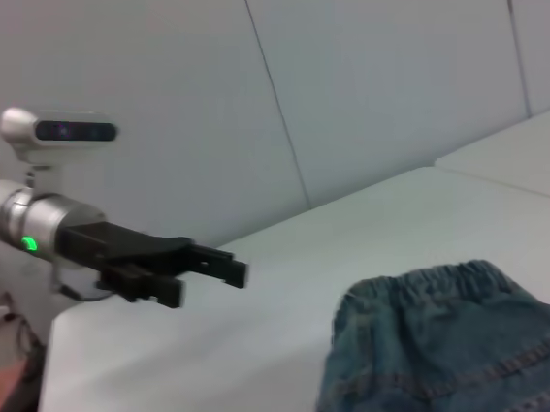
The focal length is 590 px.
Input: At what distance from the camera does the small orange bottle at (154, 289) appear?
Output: I can't spot any small orange bottle.
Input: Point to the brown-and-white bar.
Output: I can't answer that: there isn't a brown-and-white bar in the photo.
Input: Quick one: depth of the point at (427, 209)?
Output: About 75.1 centimetres
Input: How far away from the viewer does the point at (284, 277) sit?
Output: About 69.4 centimetres
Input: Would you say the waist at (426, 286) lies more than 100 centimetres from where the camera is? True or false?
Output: False
